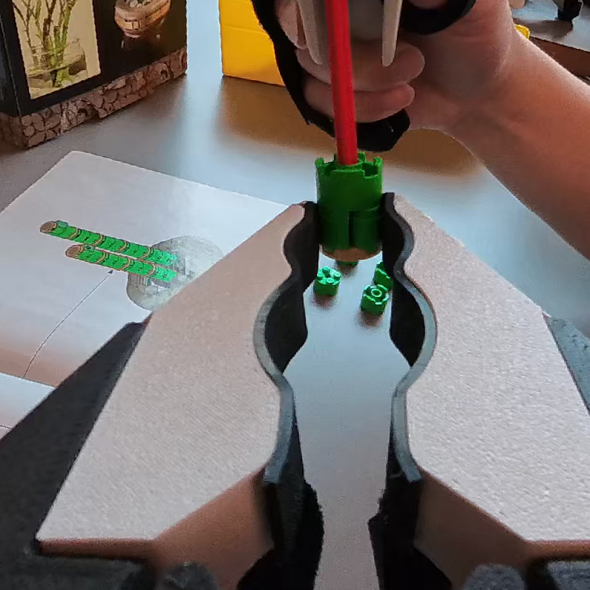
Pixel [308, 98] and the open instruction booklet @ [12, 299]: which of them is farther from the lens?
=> The open instruction booklet @ [12, 299]
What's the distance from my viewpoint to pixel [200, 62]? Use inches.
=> 23.1 in
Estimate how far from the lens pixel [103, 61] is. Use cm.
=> 46.4 cm
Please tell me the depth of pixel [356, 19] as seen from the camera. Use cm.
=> 20.1 cm
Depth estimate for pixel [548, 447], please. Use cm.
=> 7.2 cm
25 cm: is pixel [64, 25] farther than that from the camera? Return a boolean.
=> True
